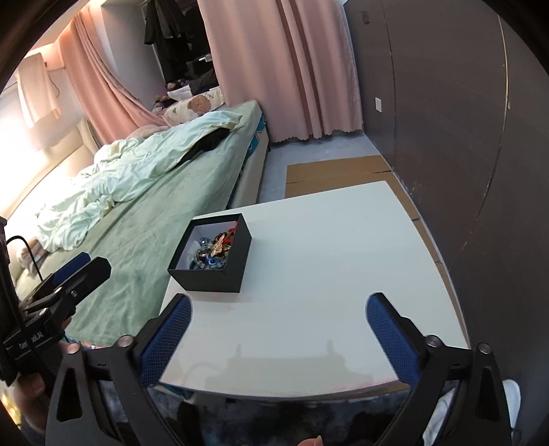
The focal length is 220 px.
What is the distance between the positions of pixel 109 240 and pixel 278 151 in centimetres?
144.4

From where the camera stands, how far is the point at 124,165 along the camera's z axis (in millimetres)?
1025

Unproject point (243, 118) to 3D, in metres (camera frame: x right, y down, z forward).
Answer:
(-0.186, -0.622, 1.166)

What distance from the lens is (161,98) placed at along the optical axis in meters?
1.891

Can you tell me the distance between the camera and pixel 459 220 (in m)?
0.536

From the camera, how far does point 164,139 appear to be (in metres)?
1.142

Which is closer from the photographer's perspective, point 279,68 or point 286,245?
point 286,245

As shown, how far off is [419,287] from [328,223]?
0.615 feet

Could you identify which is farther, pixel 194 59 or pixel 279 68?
pixel 194 59

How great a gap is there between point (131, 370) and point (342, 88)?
5.749ft

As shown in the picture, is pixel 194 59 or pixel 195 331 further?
pixel 194 59

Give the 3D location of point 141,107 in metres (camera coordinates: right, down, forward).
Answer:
(-1.225, -1.085, 1.504)

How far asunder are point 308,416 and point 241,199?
2.662ft

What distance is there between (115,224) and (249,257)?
0.578 metres

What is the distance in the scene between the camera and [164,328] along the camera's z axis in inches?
2.99

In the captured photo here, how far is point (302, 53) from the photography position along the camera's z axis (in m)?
1.166

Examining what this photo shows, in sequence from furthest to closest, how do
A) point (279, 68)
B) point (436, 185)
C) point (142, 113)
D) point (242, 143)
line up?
point (142, 113) > point (279, 68) > point (242, 143) > point (436, 185)

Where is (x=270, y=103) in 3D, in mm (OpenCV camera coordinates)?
(-34, -932, 1501)

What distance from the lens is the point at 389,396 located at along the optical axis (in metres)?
0.401

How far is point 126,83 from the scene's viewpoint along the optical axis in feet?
4.563

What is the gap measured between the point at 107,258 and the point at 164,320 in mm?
572

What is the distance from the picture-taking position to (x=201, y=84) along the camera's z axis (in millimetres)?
1584

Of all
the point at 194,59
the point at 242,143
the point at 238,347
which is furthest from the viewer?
the point at 194,59
